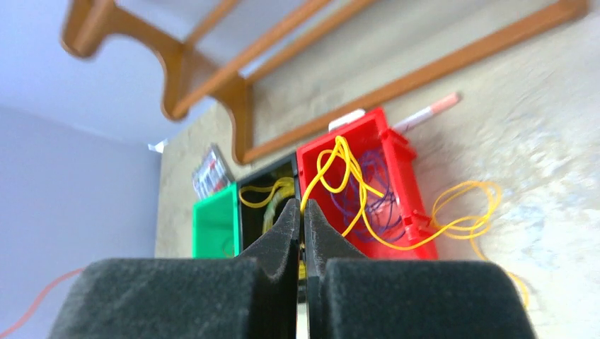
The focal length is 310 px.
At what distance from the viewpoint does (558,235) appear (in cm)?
26.2

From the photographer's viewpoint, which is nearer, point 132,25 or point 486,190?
point 486,190

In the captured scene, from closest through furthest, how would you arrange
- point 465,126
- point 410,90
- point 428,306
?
point 428,306 → point 465,126 → point 410,90

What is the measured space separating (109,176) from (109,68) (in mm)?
310

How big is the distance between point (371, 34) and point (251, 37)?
0.683 ft

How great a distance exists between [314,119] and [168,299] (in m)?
0.471

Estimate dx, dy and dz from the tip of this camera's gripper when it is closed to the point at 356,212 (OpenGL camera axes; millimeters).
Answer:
(65, -33, -239)

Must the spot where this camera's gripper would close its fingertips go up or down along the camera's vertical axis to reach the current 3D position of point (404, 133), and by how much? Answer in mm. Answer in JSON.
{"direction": "up", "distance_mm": 66}

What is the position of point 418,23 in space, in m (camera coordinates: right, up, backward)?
(0.149, 0.200, -0.403)

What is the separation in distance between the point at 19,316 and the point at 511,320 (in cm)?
83.2

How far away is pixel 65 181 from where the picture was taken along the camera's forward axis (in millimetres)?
715

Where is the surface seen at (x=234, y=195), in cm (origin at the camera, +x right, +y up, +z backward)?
(-10.5, -3.1, -45.2)

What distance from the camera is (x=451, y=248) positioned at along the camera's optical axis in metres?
0.316

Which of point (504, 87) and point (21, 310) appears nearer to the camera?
point (504, 87)

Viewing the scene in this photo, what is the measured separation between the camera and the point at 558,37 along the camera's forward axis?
0.294 metres

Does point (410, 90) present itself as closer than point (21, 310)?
Yes

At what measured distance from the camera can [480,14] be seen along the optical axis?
35.0 centimetres

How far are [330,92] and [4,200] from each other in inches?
27.45

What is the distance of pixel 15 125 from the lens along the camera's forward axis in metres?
0.683

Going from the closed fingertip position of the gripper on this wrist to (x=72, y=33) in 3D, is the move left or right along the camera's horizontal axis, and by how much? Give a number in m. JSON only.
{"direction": "left", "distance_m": 0.299}

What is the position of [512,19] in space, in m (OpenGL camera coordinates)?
(0.221, 0.166, -0.325)

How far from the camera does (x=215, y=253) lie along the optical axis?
509 millimetres

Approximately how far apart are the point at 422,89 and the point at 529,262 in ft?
0.721

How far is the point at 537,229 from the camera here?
10.70 inches

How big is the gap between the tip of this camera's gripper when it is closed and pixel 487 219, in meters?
0.236

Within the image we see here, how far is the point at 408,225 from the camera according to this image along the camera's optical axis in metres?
0.271

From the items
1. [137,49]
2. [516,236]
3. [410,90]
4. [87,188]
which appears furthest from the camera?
[87,188]
